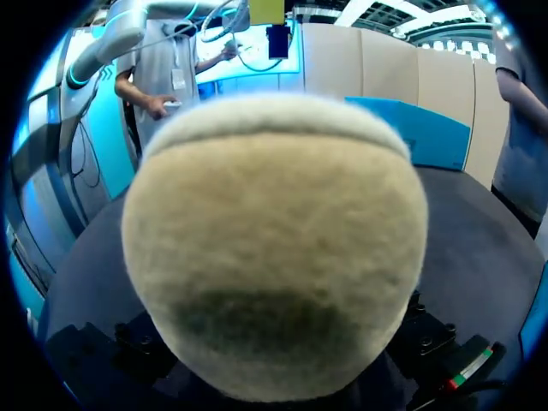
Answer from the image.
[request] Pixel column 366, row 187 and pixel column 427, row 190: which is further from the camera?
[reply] pixel column 427, row 190
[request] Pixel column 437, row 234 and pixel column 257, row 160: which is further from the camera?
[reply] pixel column 437, row 234
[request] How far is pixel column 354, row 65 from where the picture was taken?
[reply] 53.4 inches
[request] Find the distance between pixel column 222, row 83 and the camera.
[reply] 57.5 inches
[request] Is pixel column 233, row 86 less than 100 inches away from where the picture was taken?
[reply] yes
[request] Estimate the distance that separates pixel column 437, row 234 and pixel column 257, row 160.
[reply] 8.8 inches
